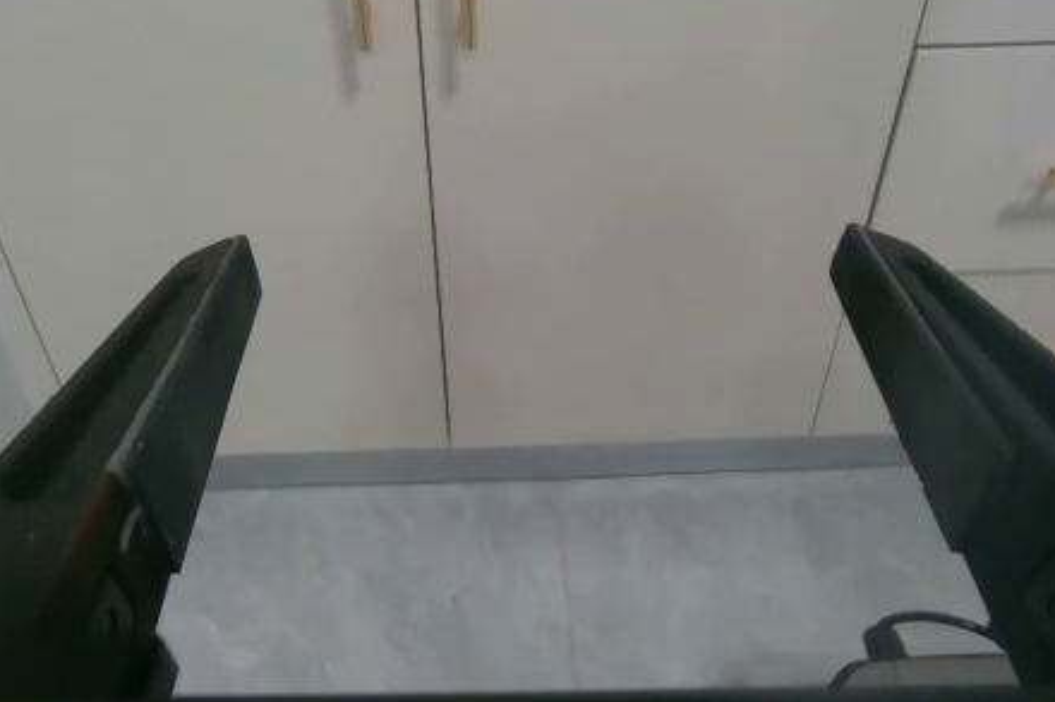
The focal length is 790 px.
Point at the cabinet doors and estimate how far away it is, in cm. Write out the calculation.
Position in the image: (638, 137)
Edges: (432, 148), (881, 148)
Size in the image = 881 - 432 = 449 px
Physical size ~ 37.9 cm
Depth = focal length * physical size / size in the image = 790 * 37.9 / 449 = 66.7 cm
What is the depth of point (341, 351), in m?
0.771
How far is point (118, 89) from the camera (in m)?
0.605
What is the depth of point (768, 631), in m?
0.823
